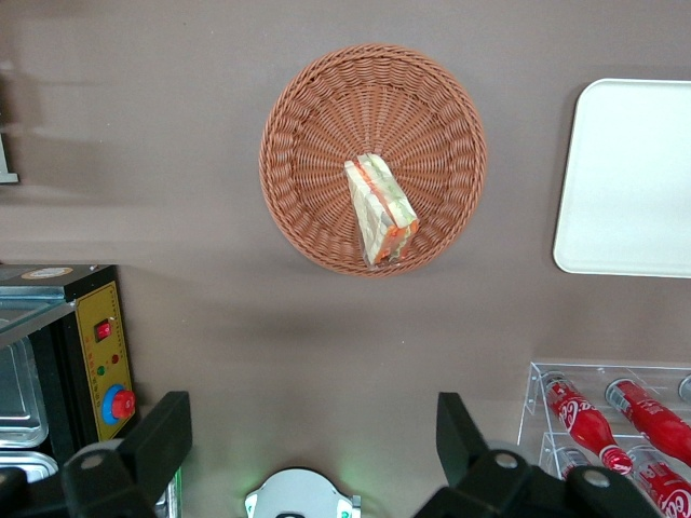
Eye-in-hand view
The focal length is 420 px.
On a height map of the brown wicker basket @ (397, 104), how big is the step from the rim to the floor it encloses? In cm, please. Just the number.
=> 4.5
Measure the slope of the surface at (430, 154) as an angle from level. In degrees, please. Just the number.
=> 1
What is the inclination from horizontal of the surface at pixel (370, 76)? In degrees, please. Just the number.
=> 44
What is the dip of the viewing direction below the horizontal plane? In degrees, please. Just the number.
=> 76
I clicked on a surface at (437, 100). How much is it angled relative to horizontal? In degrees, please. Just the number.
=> 55
